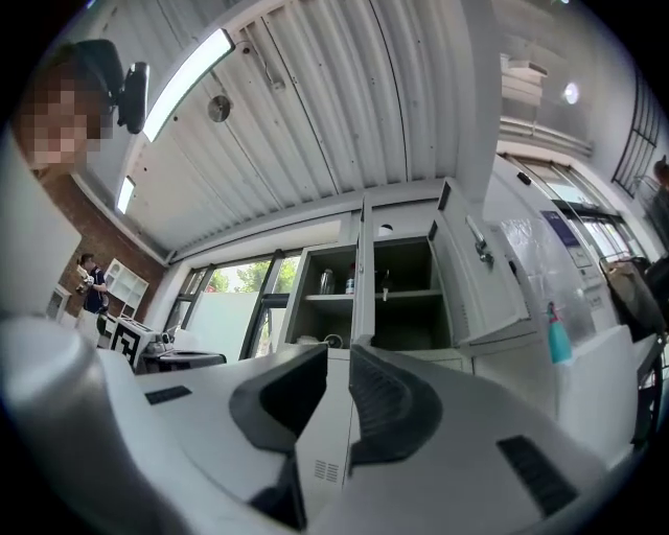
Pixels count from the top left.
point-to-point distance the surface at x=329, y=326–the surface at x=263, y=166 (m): 1.62
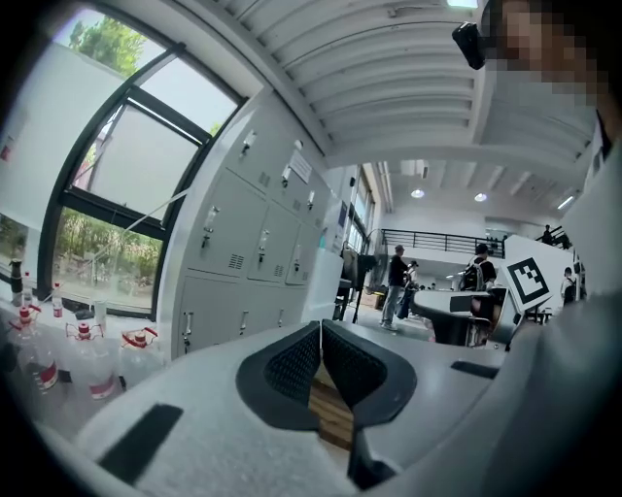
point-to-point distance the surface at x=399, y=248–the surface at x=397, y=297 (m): 0.99
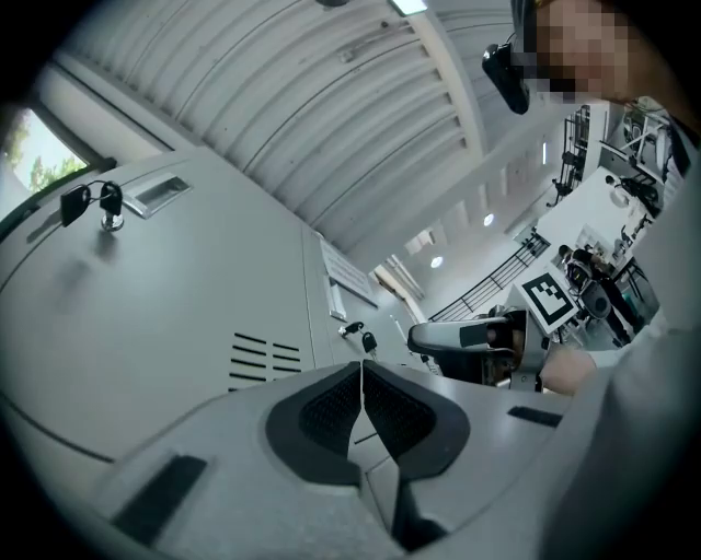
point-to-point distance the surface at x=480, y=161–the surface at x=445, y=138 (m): 0.40
